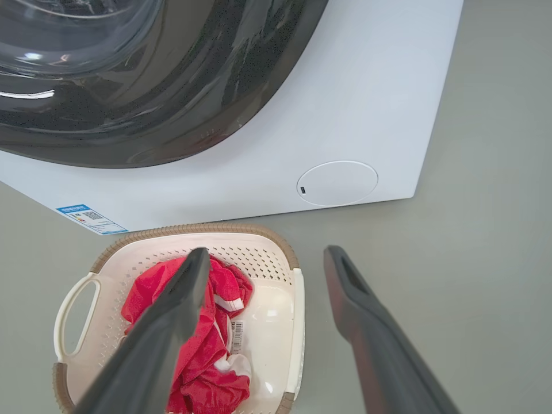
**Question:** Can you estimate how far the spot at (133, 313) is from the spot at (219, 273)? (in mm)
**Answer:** 136 millimetres

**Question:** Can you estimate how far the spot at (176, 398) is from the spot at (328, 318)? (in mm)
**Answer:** 212 millimetres

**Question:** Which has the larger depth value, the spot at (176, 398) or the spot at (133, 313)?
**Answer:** The spot at (133, 313), I'd say.

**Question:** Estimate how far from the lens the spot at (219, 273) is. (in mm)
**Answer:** Its depth is about 388 millimetres.

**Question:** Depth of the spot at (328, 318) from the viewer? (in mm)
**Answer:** Roughly 386 millimetres from the viewpoint.

